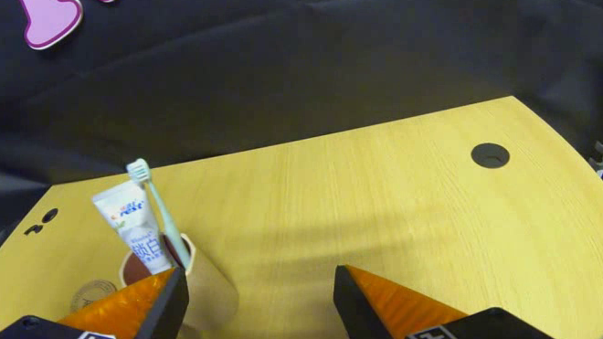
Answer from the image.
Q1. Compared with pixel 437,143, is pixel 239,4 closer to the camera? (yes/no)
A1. Yes.

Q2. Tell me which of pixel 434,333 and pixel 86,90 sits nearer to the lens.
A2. pixel 434,333

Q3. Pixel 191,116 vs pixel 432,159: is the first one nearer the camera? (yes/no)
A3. No.

